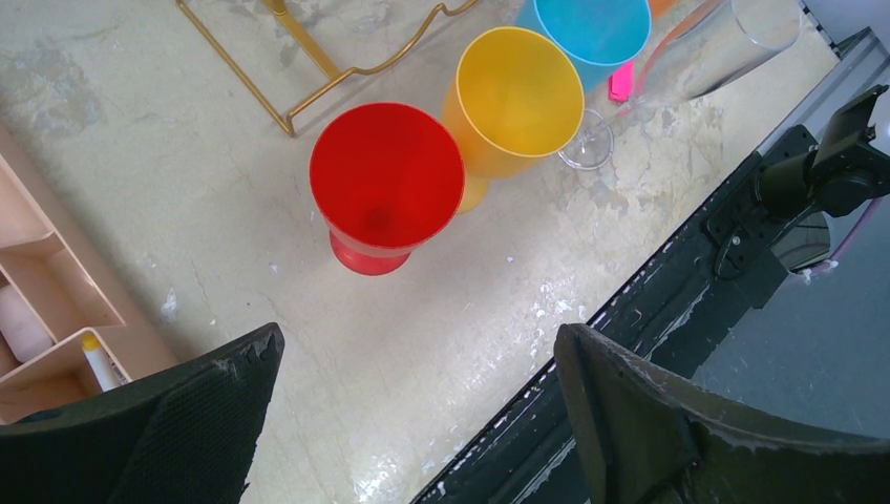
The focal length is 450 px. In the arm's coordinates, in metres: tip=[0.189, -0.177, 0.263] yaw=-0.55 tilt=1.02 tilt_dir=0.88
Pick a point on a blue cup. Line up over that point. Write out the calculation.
Blue cup: at (597, 28)
Where the gripper would land: (375, 335)
Error right in the image: about 0.151 m
Error up in the image: about 0.229 m
Image right, in the arm's axes = (cos(yaw), sin(yaw)) = (cos(-0.55), sin(-0.55)) = (0.853, -0.523)
Image up, in the arm's axes = (-sin(yaw), cos(yaw)) = (0.523, 0.853)
Move = error right * image right + error up * image up = 0.151 * (0.853, -0.523) + 0.229 * (0.523, 0.853) = (0.249, 0.116) m
Target = tip + move = (0.189, -0.177) + (0.249, 0.116) = (0.438, -0.061) m
Distance to move = sqrt(0.249^2 + 0.116^2) = 0.275 m
Lined up before moving (within 0.02 m)? 0.275 >= 0.02, so no
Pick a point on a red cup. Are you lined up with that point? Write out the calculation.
Red cup: at (384, 163)
Where the gripper would land: (375, 335)
Error right in the image: about -0.006 m
Error up in the image: about 0.110 m
Image right, in the arm's axes = (cos(yaw), sin(yaw)) = (cos(-0.55), sin(-0.55)) = (0.853, -0.523)
Image up, in the arm's axes = (-sin(yaw), cos(yaw)) = (0.523, 0.853)
Move = error right * image right + error up * image up = -0.006 * (0.853, -0.523) + 0.110 * (0.523, 0.853) = (0.052, 0.097) m
Target = tip + move = (0.189, -0.177) + (0.052, 0.097) = (0.241, -0.080) m
Distance to move = sqrt(0.052^2 + 0.097^2) = 0.110 m
Lined up (within 0.02 m)? 0.110 >= 0.02, so no
